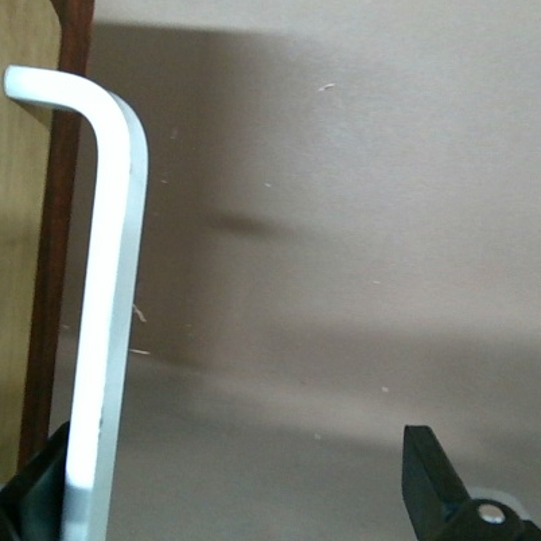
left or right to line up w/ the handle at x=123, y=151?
left
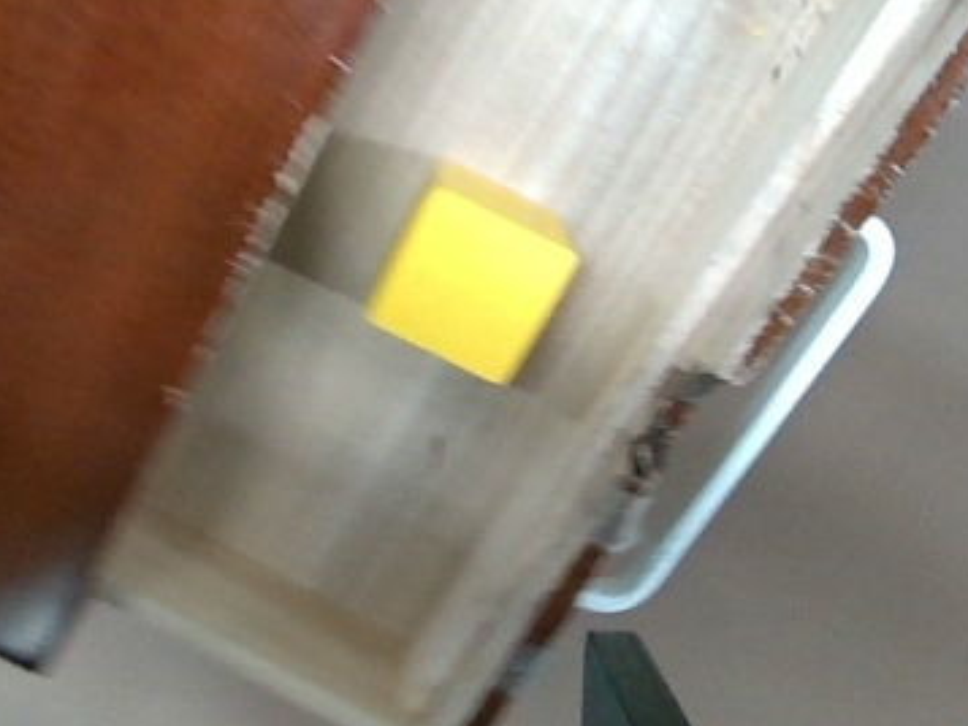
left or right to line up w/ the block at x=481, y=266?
right
